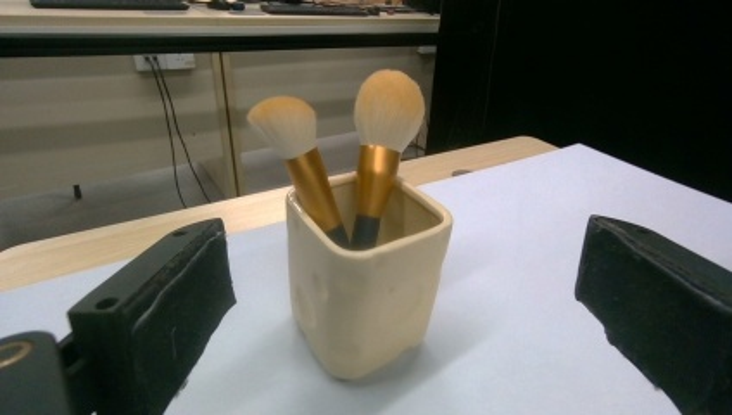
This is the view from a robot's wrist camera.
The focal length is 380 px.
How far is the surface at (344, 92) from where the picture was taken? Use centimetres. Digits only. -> 165.0
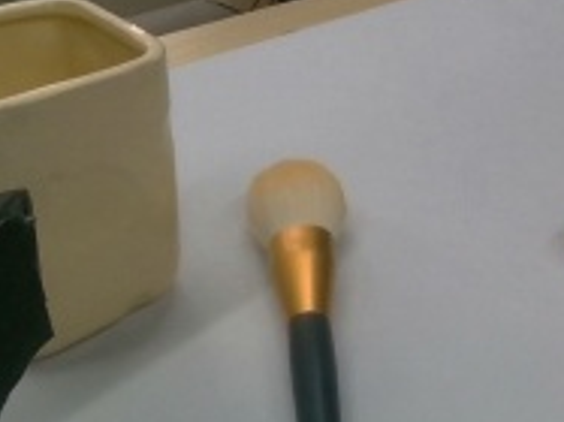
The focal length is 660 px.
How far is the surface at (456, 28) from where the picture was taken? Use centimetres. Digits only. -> 53.0
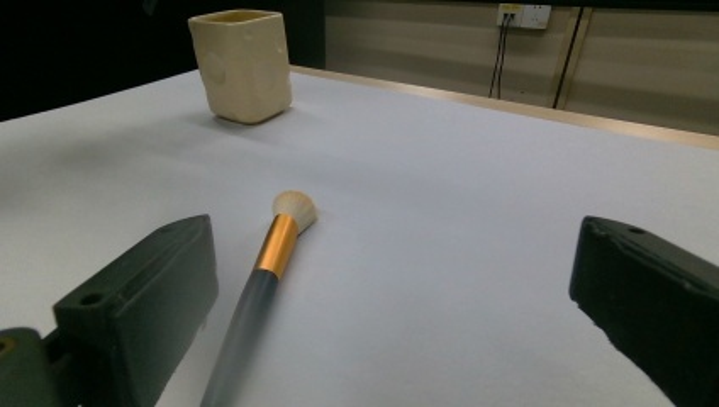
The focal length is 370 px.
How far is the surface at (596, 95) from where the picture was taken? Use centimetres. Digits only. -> 132.1
